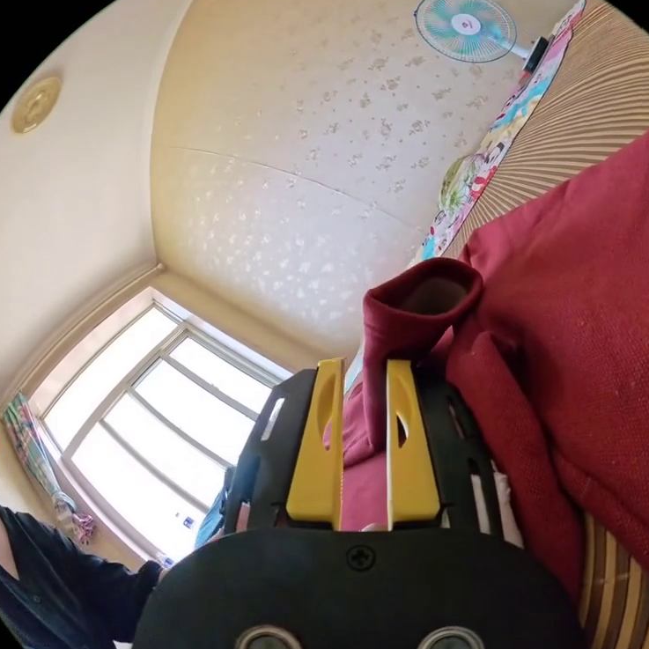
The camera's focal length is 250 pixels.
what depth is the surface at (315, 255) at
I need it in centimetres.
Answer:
189.7 centimetres.
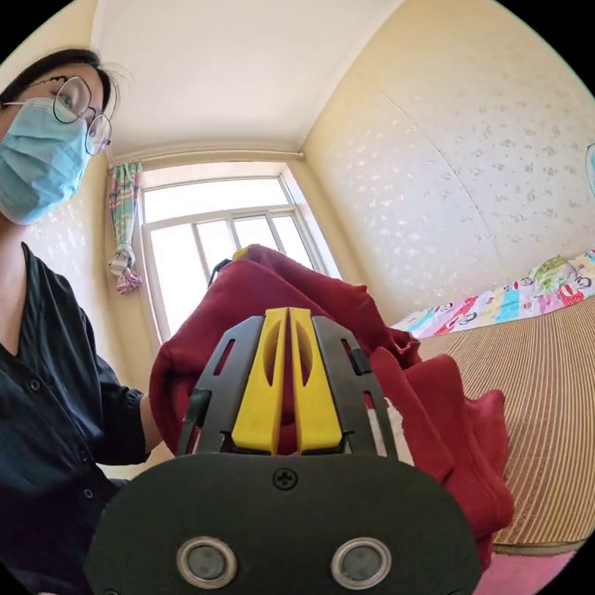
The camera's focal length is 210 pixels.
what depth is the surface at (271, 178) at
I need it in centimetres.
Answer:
295.8 centimetres.
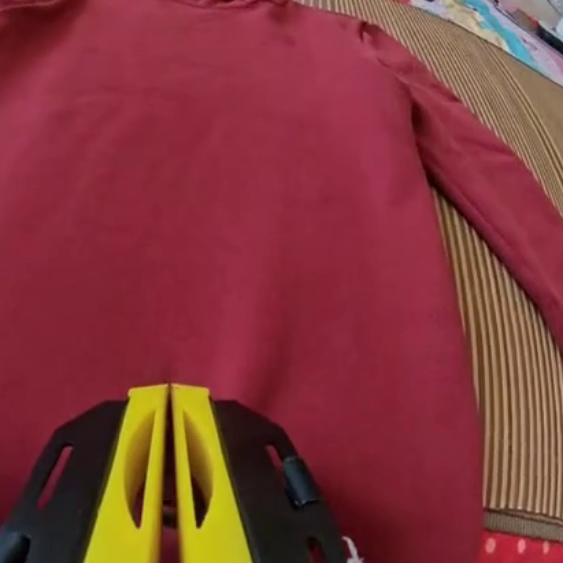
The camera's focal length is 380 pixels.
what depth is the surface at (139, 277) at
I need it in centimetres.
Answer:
20.9 centimetres.
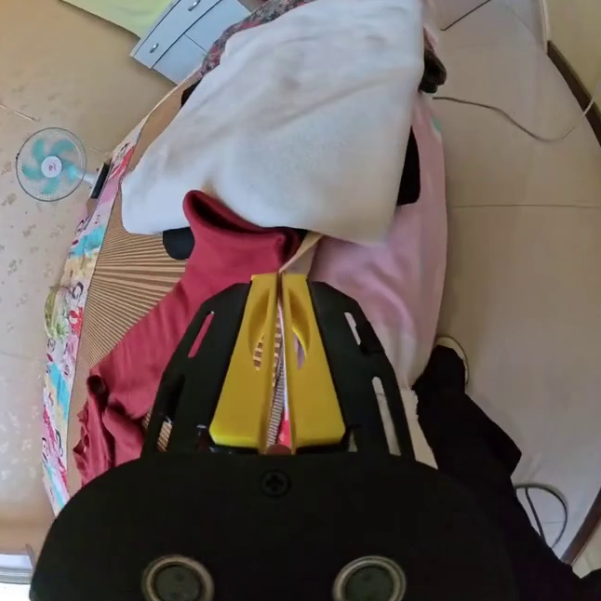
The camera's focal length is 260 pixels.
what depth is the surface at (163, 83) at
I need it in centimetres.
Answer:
157.7 centimetres.
